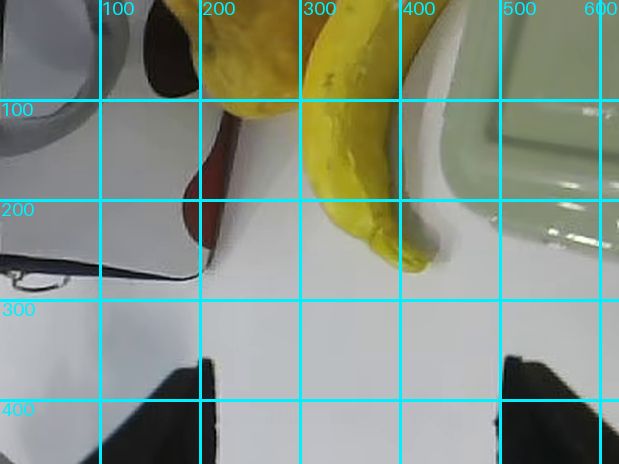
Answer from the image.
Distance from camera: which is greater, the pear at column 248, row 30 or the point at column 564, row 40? pear at column 248, row 30
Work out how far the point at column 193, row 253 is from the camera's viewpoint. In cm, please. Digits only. 44.5
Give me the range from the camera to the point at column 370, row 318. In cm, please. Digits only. 36.3
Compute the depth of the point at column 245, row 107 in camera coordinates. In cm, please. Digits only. 38.5
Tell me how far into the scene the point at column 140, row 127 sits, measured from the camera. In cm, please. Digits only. 41.5
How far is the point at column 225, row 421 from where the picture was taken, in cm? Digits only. 42.9
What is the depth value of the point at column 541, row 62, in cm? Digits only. 24.4
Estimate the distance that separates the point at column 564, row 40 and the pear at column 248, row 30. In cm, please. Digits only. 16.6
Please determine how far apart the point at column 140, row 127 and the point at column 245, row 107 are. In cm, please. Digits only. 6.2
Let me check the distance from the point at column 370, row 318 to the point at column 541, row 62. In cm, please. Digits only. 15.5
